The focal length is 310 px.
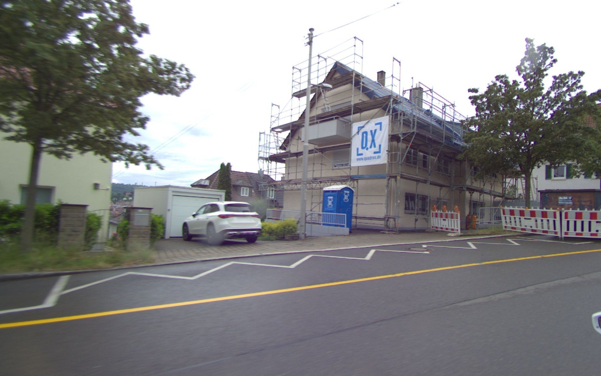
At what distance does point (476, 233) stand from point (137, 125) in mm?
12156

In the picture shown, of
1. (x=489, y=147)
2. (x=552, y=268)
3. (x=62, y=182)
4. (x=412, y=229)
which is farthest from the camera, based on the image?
(x=412, y=229)

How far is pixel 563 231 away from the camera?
11034mm

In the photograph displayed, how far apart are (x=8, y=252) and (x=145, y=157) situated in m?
3.13

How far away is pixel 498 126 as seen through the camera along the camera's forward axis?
14.5m

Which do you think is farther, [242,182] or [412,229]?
[242,182]

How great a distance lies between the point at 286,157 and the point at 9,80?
18473 millimetres

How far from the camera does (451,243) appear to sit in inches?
385

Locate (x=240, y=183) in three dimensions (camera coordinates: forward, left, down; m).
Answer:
(37.84, 7.24, -0.56)

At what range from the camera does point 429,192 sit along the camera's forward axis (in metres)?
21.1

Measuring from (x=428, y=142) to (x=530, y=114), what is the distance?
488cm

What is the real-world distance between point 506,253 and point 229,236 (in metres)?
8.65

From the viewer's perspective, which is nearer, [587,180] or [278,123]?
[278,123]

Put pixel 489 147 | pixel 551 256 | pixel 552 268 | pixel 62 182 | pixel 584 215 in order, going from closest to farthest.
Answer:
pixel 552 268 < pixel 551 256 < pixel 584 215 < pixel 62 182 < pixel 489 147

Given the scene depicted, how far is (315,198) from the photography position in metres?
21.6

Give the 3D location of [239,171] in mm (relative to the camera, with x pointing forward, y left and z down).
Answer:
(41071, 8044, -2008)

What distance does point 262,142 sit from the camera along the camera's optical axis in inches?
979

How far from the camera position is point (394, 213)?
59.3 feet

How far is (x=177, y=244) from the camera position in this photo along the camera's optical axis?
1162cm

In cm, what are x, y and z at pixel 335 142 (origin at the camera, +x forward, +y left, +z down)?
(2064, -230, -289)

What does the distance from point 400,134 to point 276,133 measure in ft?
36.8

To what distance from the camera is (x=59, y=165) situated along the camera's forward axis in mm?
12374

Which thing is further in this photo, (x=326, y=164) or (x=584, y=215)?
(x=326, y=164)
